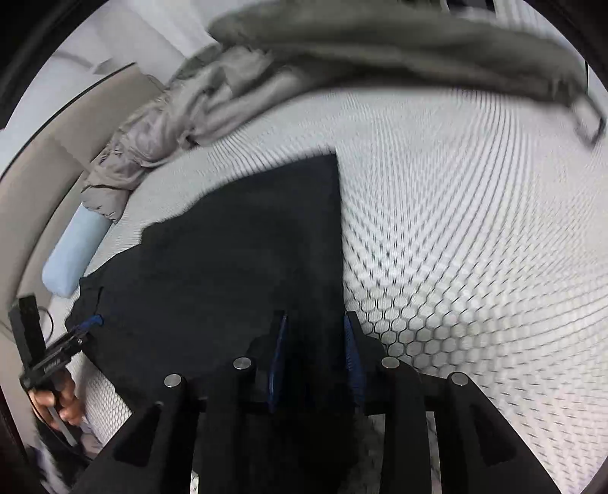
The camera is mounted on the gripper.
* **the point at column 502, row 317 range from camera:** 0.107 m
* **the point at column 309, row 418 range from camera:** 0.102 m
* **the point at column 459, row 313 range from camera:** 0.122 m
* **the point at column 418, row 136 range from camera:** 0.237 m
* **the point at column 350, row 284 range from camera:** 0.162 m
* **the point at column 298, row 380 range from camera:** 0.119 m
